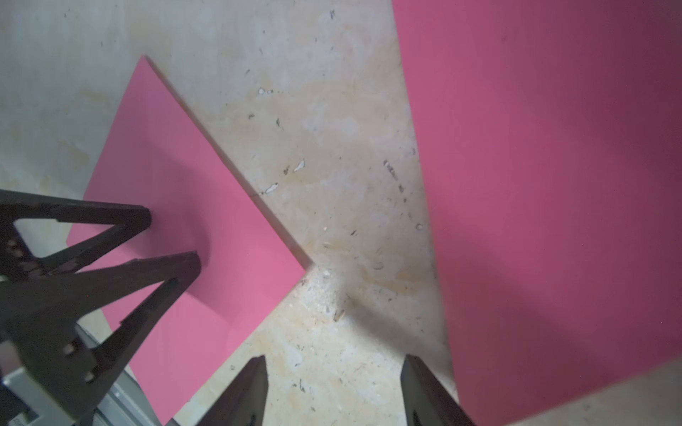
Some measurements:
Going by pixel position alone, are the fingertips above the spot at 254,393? Yes.
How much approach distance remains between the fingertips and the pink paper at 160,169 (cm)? That'd be 10.3 cm.
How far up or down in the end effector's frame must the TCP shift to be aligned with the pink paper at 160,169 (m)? Go 0.046 m up.
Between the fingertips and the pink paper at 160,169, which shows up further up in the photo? The pink paper at 160,169 is further up in the photo.
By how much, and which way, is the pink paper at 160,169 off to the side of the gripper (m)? Just about 0.126 m left.
